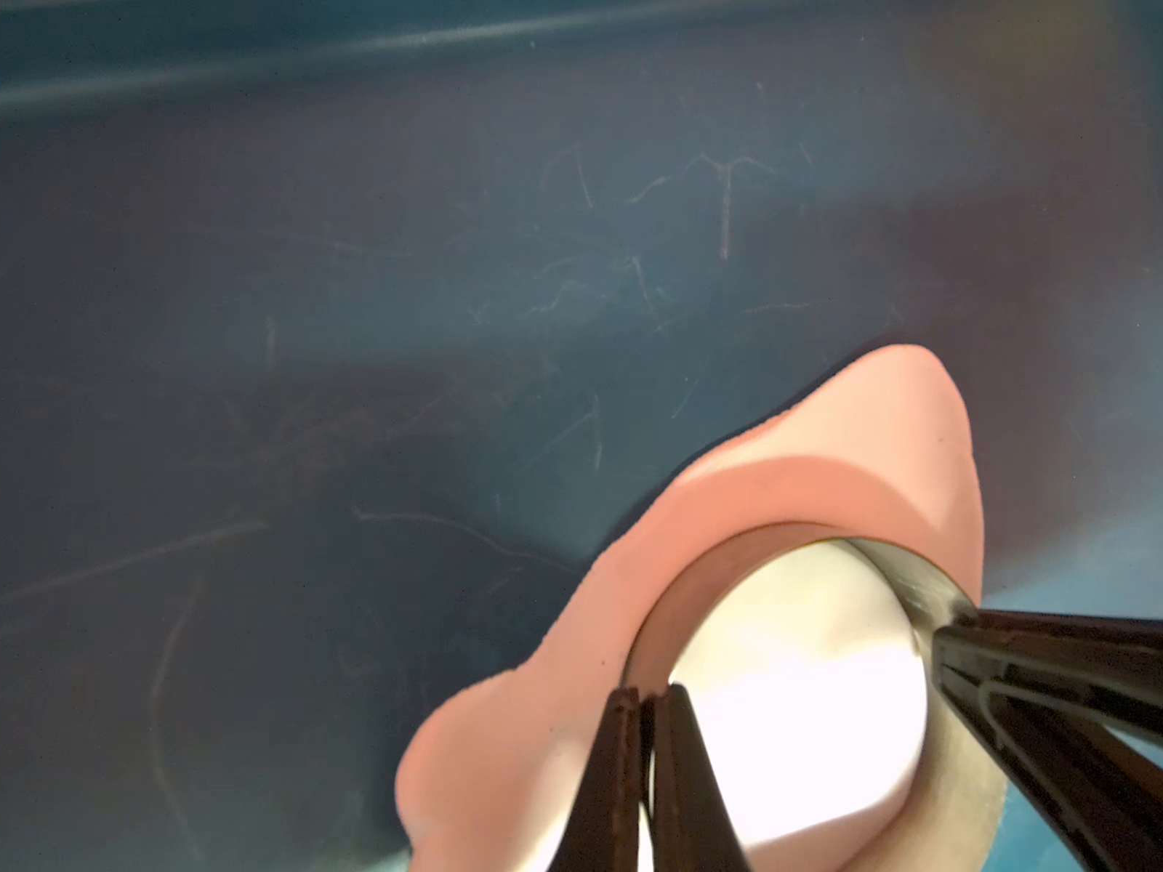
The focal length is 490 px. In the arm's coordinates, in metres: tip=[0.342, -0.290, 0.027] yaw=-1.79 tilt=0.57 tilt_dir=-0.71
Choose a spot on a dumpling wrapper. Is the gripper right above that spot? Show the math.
Dumpling wrapper: pixel (863, 461)
Going straight down, the gripper lands at: (633, 684)
Offset right in the picture ~ 0.055 m
Offset up in the picture ~ 0.045 m
Picture right, in the arm's axes = (cos(yaw), sin(yaw)) = (cos(-1.79), sin(-1.79)) = (-0.217, -0.976)
Picture up, in the arm's axes = (-sin(yaw), cos(yaw)) = (0.976, -0.217)
Move = offset right * picture right + offset up * picture up = 0.055 * (-0.217, -0.976) + 0.045 * (0.976, -0.217) = (0.032, -0.063) m
Goal = tip + move = (0.342, -0.290) + (0.032, -0.063) = (0.374, -0.353) m
Length of the move = sqrt(0.032**2 + (-0.063)**2) = 0.071 m
Lined up (within 0.02 m)? 0.071 >= 0.02, so no
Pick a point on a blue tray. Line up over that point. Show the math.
Blue tray: pixel (373, 301)
Going straight down, the gripper lands at: (633, 684)
Offset right in the picture ~ -0.051 m
Offset up in the picture ~ 0.074 m
Picture right, in the arm's axes = (cos(yaw), sin(yaw)) = (cos(-1.79), sin(-1.79)) = (-0.217, -0.976)
Picture up, in the arm's axes = (-sin(yaw), cos(yaw)) = (0.976, -0.217)
Move = offset right * picture right + offset up * picture up = -0.051 * (-0.217, -0.976) + 0.074 * (0.976, -0.217) = (0.083, 0.034) m
Goal = tip + move = (0.342, -0.290) + (0.083, 0.034) = (0.425, -0.256) m
Length of the move = sqrt(0.083**2 + 0.034**2) = 0.090 m
Lined up to begin with (within 0.02 m)? 0.090 >= 0.02, so no
